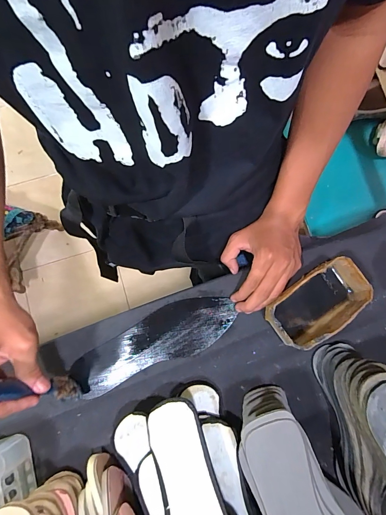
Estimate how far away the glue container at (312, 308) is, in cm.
41.3
